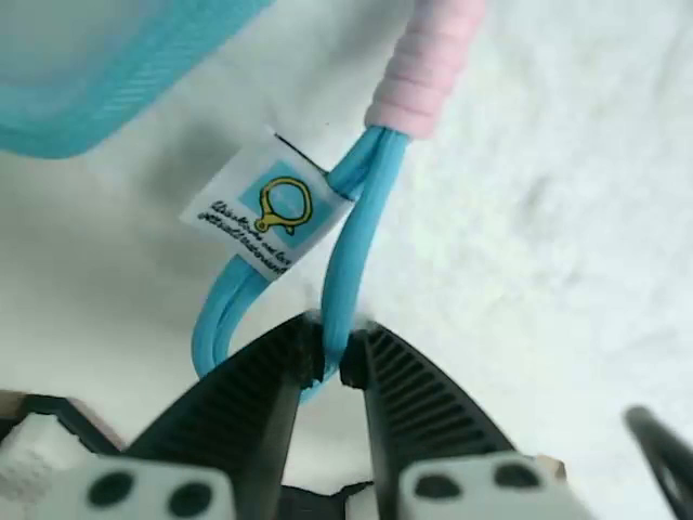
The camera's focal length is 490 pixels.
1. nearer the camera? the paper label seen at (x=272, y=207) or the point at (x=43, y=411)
paper label seen at (x=272, y=207)
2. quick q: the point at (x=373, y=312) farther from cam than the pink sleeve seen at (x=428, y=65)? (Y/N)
Y
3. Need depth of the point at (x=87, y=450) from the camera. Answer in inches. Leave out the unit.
8.7
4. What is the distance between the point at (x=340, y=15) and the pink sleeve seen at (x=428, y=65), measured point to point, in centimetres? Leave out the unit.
2.9
